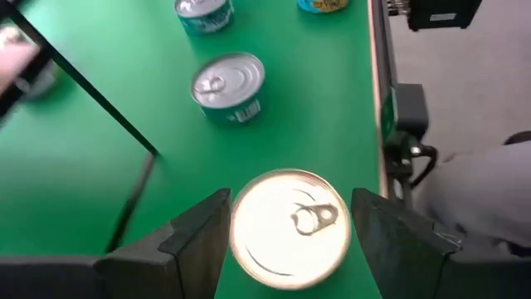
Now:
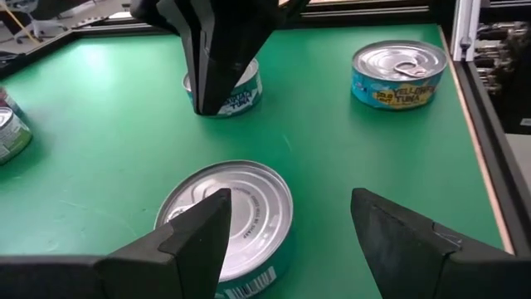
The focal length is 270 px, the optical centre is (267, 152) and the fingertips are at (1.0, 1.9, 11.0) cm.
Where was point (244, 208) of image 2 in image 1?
[237, 76]
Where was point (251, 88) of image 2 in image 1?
[226, 9]
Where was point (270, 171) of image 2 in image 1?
[250, 56]
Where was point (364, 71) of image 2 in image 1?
out of view
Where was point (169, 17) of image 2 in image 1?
out of view
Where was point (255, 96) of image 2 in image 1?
[229, 15]
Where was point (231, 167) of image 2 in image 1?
[225, 58]
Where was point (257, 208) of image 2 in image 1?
[245, 76]
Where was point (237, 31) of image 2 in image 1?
out of view
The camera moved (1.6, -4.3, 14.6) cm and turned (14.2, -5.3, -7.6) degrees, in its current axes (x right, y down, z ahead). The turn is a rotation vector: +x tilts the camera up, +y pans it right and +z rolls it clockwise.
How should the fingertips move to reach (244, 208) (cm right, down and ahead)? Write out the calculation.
Match in image 1: (237, 76)
Lens distortion: small
Without the rotation = (237, 76) rotated by (-14.2, 5.3, 7.6) degrees = (268, 143)
Disparity in y = 143 - 208 = -65 px
Pixels from centre = 143 - 152 = -9 px
Depth = (focal length × move down - pixels from centre × move ahead) / disparity = (270 × (-4.3) - (-9) × 14.6) / (-65) = (-1161 - (-131.4)) / (-65) = -1029.6 / (-65) = 15.8 cm
Right of the camera = (x - centre x) × depth / focal length = (244 - 267) × 15.8 / 270 = -1.3 cm
Down from the camera = (y - centre y) × depth / focal length = (208 - 152) × 15.8 / 270 = 3.3 cm
Offset = (right, down, depth) - fingertips = (-1.3, 3.3, 15.8) - (1.0, 1.9, 11.0) = (-2.3, 1.4, 4.8) cm
Between the fingers? no
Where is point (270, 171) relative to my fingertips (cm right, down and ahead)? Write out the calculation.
Match in image 1: (250, 56)
Lens distortion: small
Without the rotation = (250, 56) rotated by (-14.2, 5.3, 7.6) degrees = (283, 127)
Disparity in y = 127 - 171 = -44 px
Pixels from centre = 127 - 152 = -25 px
Depth = (focal length × move down - pixels from centre × move ahead) / disparity = (270 × (-4.3) - (-25) × 14.6) / (-44) = (-1161 - (-365)) / (-44) = -796 / (-44) = 18.1 cm
Right of the camera = (x - centre x) × depth / focal length = (270 - 267) × 18.1 / 270 = 0.2 cm
Down from the camera = (y - centre y) × depth / focal length = (171 - 152) × 18.1 / 270 = 1.3 cm
Offset = (right, down, depth) - fingertips = (0.2, 1.3, 18.1) - (1.0, 1.9, 11.0) = (-0.8, -0.6, 7.1) cm
Between the fingers? no
